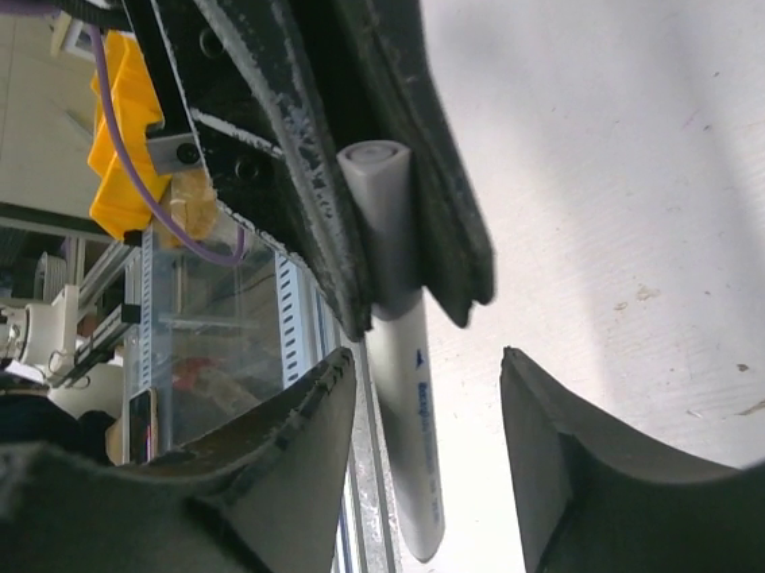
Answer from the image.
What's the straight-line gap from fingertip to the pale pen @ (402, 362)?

~4.5cm

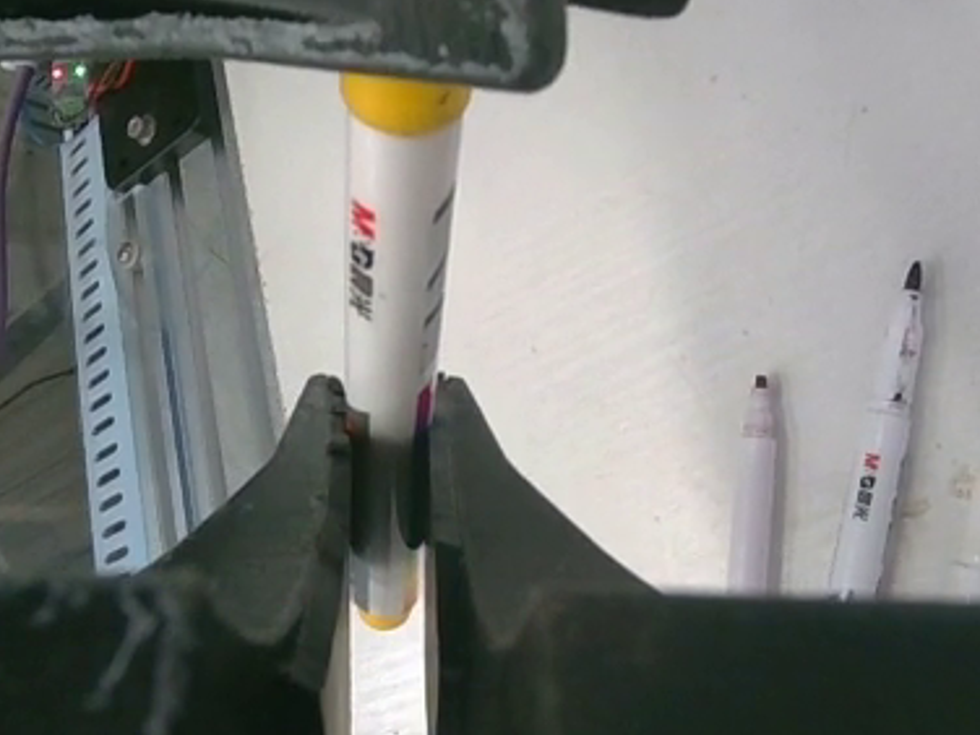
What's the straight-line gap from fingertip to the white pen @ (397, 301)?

~5.3cm

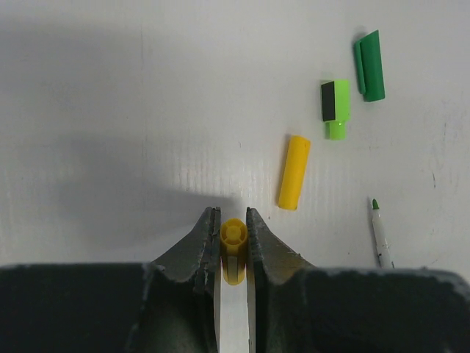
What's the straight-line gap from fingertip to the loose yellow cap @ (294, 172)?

~4.0cm

